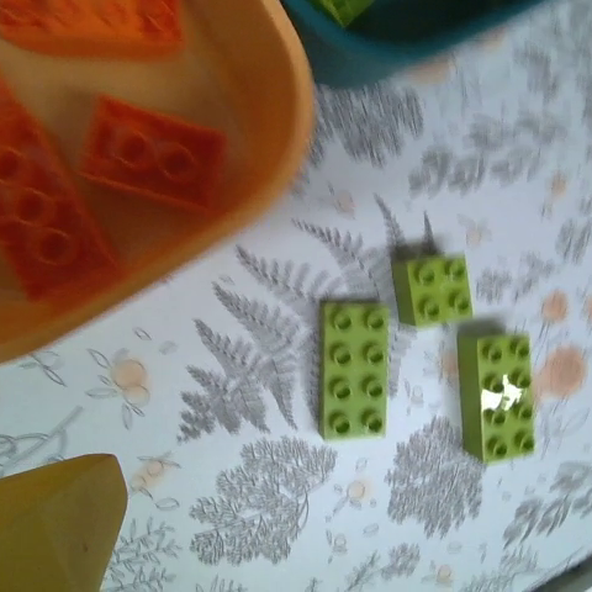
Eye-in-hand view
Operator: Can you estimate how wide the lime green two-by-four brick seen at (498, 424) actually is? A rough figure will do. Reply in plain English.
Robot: 36 mm, roughly.
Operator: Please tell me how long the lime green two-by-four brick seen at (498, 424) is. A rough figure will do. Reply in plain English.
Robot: I make the lime green two-by-four brick seen at (498, 424) about 62 mm.
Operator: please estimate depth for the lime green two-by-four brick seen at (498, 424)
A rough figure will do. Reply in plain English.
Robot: The camera is 238 mm from the lime green two-by-four brick seen at (498, 424).
